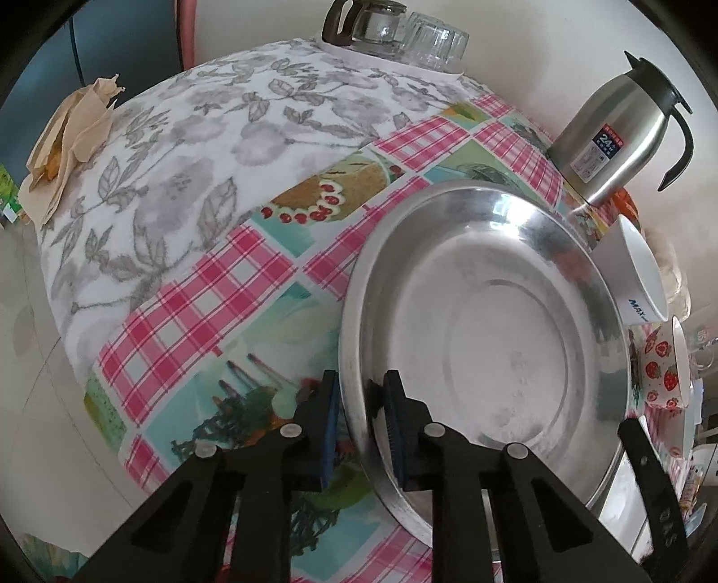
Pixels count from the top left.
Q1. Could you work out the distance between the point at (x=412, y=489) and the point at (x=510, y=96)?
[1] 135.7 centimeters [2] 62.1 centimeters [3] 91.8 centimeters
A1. 2

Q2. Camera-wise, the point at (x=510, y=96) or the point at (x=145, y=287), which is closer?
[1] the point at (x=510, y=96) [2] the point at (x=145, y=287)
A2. 2

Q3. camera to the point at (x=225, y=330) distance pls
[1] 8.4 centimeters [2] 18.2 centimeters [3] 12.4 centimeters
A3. 3

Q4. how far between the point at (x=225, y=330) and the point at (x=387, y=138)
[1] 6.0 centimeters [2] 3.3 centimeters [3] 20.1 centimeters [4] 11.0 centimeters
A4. 3

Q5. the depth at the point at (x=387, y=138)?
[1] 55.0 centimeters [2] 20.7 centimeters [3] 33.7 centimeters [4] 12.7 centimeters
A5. 2

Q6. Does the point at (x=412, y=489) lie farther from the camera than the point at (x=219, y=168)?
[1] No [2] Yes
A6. 1

